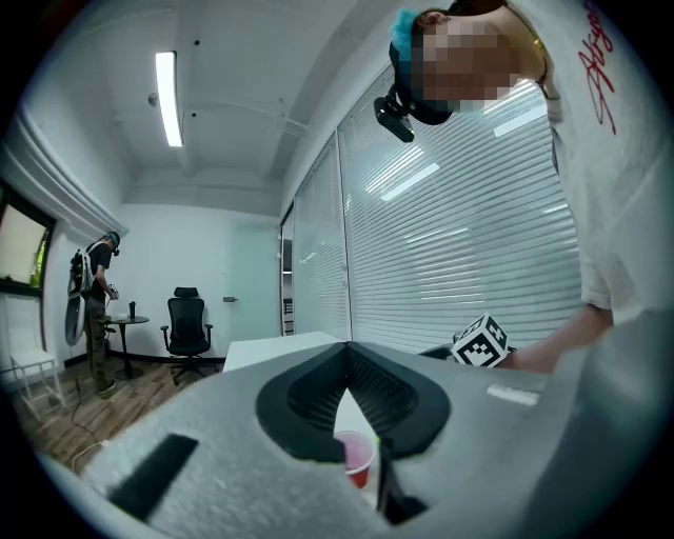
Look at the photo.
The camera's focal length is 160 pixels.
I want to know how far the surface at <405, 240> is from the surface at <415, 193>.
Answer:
It comes to 19.9 cm.
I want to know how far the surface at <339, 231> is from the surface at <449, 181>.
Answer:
It comes to 67.7 cm.
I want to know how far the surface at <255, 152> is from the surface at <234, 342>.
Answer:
It comes to 310.5 cm.
